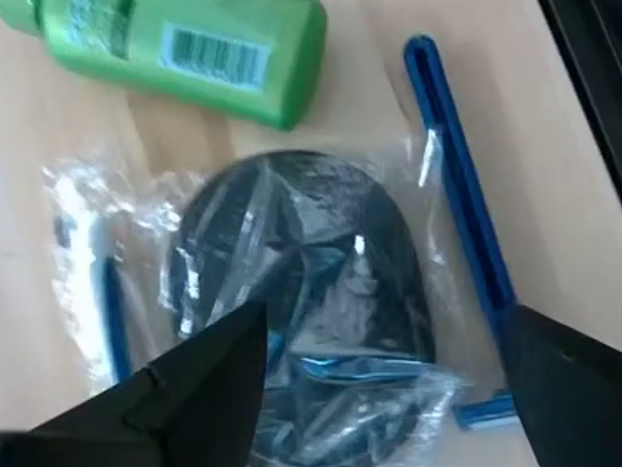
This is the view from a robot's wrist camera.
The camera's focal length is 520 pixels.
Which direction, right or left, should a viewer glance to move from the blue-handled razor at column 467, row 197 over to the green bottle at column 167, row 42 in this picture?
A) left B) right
A

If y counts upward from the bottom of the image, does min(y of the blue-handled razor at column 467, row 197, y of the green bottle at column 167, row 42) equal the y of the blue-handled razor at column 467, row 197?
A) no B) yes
B

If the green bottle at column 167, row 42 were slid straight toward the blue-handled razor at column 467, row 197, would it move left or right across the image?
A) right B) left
A

